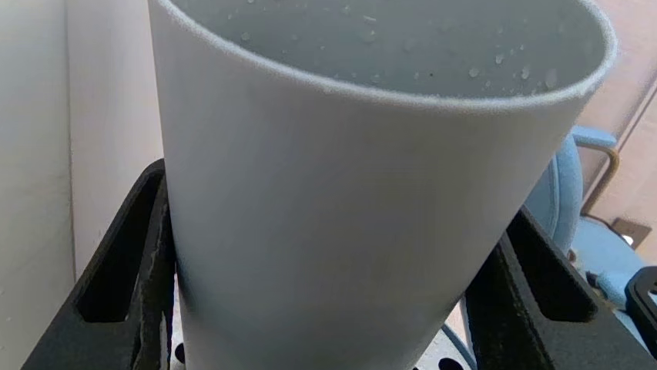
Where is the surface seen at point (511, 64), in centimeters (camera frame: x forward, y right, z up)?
(10.4, 3.5, 2.4)

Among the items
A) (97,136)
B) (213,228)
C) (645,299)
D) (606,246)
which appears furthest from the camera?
(606,246)

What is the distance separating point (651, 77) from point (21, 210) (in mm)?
1471

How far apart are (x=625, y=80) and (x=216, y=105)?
1.437m

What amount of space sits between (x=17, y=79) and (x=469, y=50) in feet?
0.298

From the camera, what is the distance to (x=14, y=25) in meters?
0.080

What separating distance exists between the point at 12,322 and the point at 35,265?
0.63 inches

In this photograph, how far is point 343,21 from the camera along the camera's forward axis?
0.403ft

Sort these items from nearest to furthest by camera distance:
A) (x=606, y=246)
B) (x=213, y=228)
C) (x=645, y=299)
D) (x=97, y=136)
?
(x=213, y=228), (x=97, y=136), (x=645, y=299), (x=606, y=246)

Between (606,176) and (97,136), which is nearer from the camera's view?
(97,136)

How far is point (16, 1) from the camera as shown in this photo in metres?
0.079

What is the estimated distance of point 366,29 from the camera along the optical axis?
0.124 metres

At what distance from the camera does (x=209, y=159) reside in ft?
0.241

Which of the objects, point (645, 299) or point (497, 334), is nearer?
point (497, 334)

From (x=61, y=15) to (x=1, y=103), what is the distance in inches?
0.77

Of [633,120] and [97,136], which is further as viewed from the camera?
[633,120]

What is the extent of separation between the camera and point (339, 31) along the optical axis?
12.4 cm

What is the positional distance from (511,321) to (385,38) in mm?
70

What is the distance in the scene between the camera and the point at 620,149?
4.415ft

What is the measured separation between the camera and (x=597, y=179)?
1.334m

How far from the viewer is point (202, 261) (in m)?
0.091

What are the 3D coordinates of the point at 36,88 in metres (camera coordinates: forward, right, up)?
(0.088, -0.055, 0.018)

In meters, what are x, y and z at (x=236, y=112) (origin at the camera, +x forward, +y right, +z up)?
(0.064, -0.012, 0.009)
